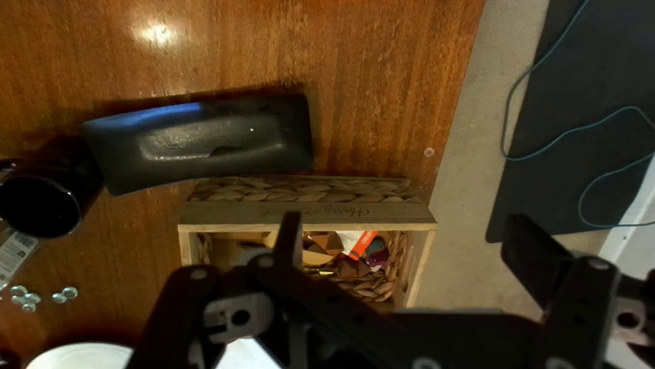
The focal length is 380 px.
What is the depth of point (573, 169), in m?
1.600
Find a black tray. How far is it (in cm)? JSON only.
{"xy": [204, 146], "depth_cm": 46.8}
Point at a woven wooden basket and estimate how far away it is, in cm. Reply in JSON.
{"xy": [327, 218], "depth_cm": 43.7}
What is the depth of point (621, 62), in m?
1.381
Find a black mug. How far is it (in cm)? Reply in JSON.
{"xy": [38, 204], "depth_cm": 42.0}
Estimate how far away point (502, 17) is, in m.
1.231
